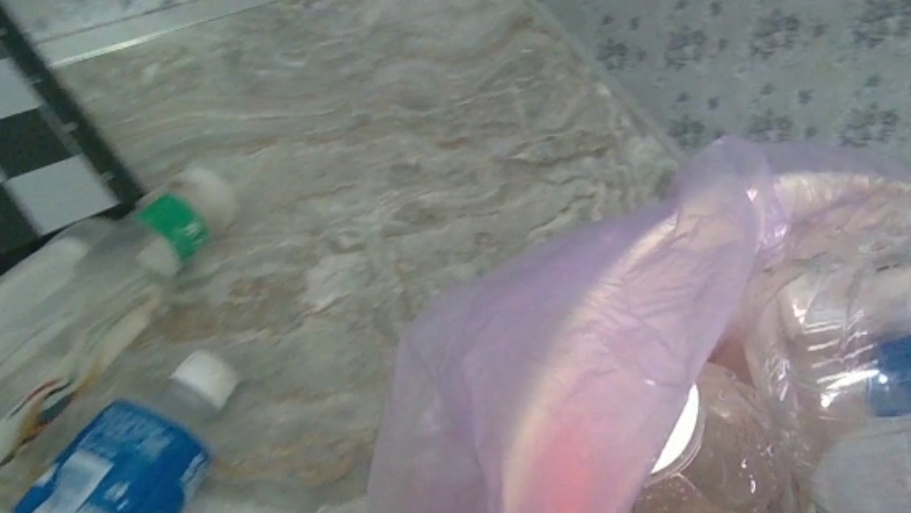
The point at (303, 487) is 0.0 centimetres above the table.
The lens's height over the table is 38.4 centimetres.
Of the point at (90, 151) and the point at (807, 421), the point at (90, 151) is lower.
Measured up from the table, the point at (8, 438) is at 4.6 centimetres.
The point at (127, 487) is 6.3 centimetres above the table.
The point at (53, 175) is 4.1 centimetres above the table.
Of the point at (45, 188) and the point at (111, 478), the point at (111, 478) is higher.
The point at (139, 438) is 6.3 centimetres above the table.
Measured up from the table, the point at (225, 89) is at 0.0 centimetres.
